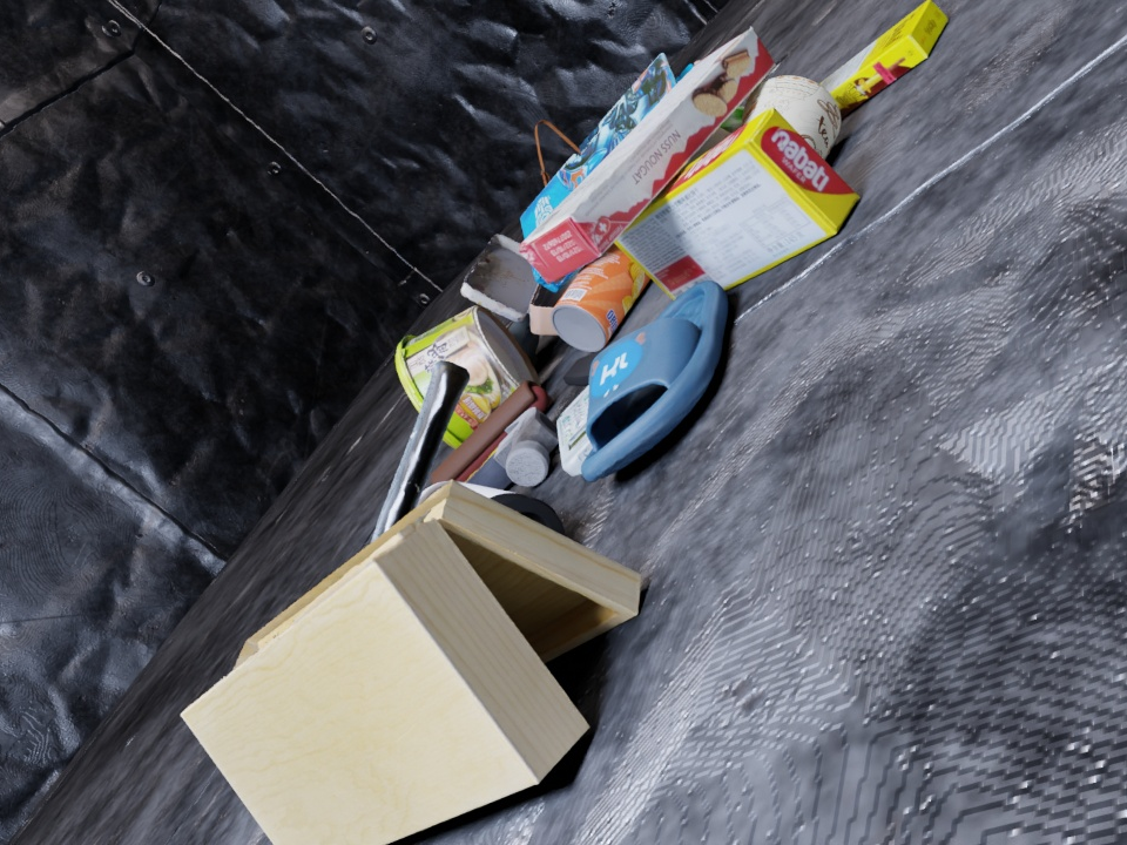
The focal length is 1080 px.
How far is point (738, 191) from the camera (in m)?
0.787
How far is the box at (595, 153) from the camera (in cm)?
102.6
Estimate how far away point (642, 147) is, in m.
0.817
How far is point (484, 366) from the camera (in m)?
1.075
